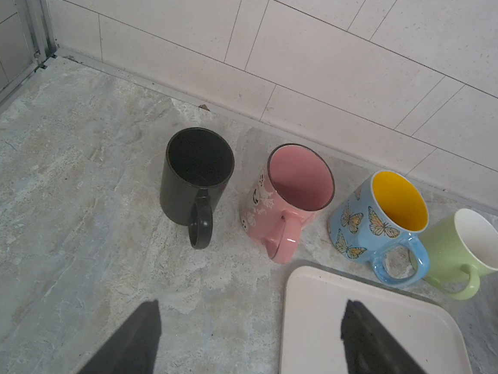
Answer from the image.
To crop this photo so the blue butterfly mug at x=378, y=221 is cut out but the black mug at x=185, y=203 stays in, which side should be trimmed: left or right?
Options: left | right
right
To push the blue butterfly mug at x=378, y=221 toward the pink mug at x=278, y=196, should I put my hand on the right or left side of the blue butterfly mug at x=378, y=221, as seen from the camera?
Options: left | right
right
If the image were mirrored left-to-right, which side would the pink mug at x=278, y=196 be on relative to the black mug at x=185, y=203, left or right?
Options: left | right
left
